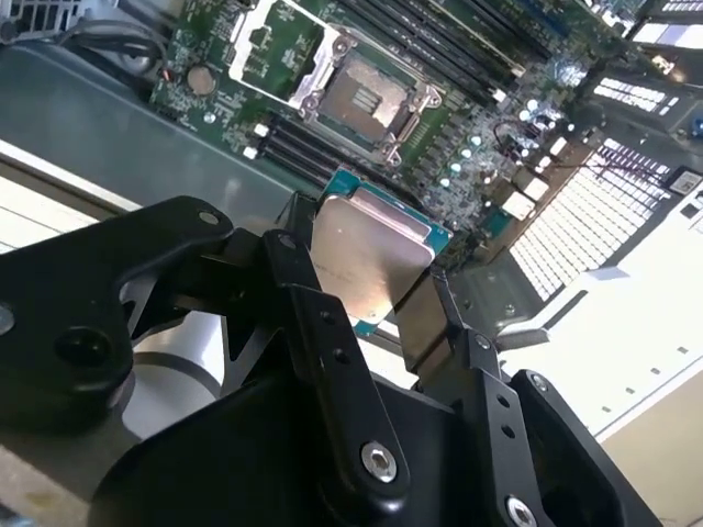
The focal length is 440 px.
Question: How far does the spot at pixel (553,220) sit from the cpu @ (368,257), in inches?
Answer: roughly 9.8 inches

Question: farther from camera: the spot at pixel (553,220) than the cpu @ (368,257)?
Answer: yes

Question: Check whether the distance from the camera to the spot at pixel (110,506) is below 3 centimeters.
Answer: no

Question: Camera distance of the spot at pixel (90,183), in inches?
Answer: roughly 8.5 inches

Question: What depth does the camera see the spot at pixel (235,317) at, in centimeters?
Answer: roughly 10.2 centimeters

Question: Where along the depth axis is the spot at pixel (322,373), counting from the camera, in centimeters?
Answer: roughly 7.2 centimeters

